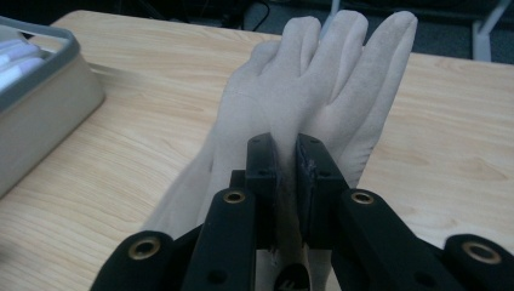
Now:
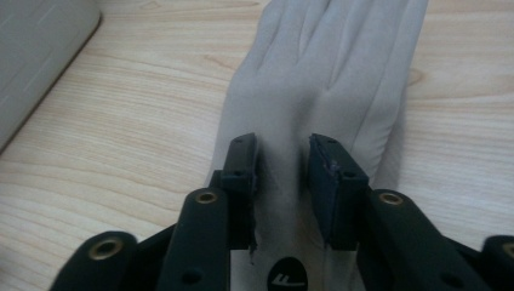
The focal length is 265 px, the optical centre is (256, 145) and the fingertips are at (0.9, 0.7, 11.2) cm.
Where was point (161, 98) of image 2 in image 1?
[130, 162]
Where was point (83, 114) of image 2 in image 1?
[79, 164]
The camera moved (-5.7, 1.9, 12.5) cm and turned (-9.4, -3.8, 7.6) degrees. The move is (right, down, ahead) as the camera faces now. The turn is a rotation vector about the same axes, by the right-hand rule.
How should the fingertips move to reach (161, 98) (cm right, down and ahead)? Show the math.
In image 1: (130, 162)
Lens distortion: small
Corrected for the turn = (130, 162) rotated by (9.4, 3.8, -7.6) degrees = (152, 134)
Parallax in y = 134 - 98 = 36 px
Pixels from centre = 134 - 145 = -11 px
Depth = (focal length * move down - pixels from centre * move ahead) / parallax = (265 * 1.9 - (-11) * 12.5) / 36 = (503.5 - (-137.5)) / 36 = 641 / 36 = 17.8 cm
Right of the camera = (x - centre x) * depth / focal length = (161 - 256) * 17.8 / 265 = -6.4 cm
Down from the camera = (y - centre y) * depth / focal length = (98 - 145) * 17.8 / 265 = -3.2 cm
Offset = (right, down, depth) - fingertips = (-6.4, -3.2, 17.8) - (0.9, 0.7, 11.2) = (-7.3, -3.9, 6.6) cm
Between the fingers? no
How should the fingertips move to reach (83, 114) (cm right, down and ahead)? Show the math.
In image 1: (79, 164)
Lens distortion: small
Corrected for the turn = (79, 164) rotated by (9.4, 3.8, -7.6) degrees = (105, 142)
Parallax in y = 142 - 114 = 28 px
Pixels from centre = 142 - 145 = -3 px
Depth = (focal length * move down - pixels from centre * move ahead) / parallax = (265 * 1.9 - (-3) * 12.5) / 28 = (503.5 - (-37.5)) / 28 = 541 / 28 = 19.3 cm
Right of the camera: about -12.8 cm
Down from the camera: about -2.3 cm
Offset = (right, down, depth) - fingertips = (-12.8, -2.3, 19.3) - (0.9, 0.7, 11.2) = (-13.7, -3.0, 8.1) cm
Between the fingers? no
